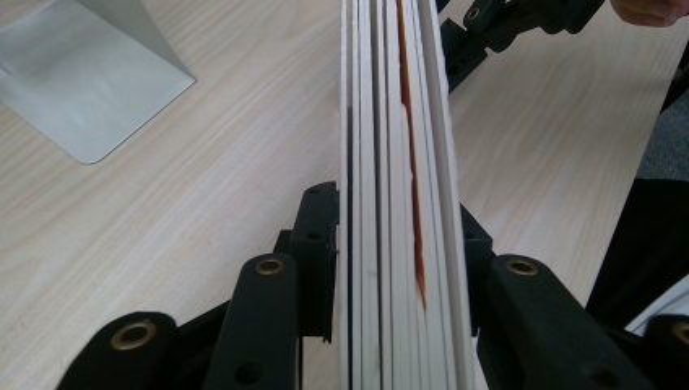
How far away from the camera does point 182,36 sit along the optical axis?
24.9cm

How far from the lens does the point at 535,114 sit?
0.236 meters

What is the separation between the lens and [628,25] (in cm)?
27.9

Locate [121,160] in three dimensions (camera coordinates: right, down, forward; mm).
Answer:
(-130, -21, 204)

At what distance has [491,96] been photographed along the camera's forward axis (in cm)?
24.0

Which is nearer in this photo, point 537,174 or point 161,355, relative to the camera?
point 161,355

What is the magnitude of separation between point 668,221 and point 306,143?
25.6cm

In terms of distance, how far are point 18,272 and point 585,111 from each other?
0.347m

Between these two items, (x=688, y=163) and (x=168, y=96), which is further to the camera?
(x=688, y=163)

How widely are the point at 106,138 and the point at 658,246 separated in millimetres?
362

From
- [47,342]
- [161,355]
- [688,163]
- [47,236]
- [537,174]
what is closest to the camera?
[161,355]

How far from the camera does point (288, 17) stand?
0.263 m

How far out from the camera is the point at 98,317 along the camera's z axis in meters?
0.168

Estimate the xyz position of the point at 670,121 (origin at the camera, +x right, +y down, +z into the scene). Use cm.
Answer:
(97.7, -22.3, 105.0)

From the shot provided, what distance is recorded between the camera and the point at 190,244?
18.6cm

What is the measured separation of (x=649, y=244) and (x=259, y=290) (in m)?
0.283

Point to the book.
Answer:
(398, 147)

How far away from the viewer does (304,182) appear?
205 mm
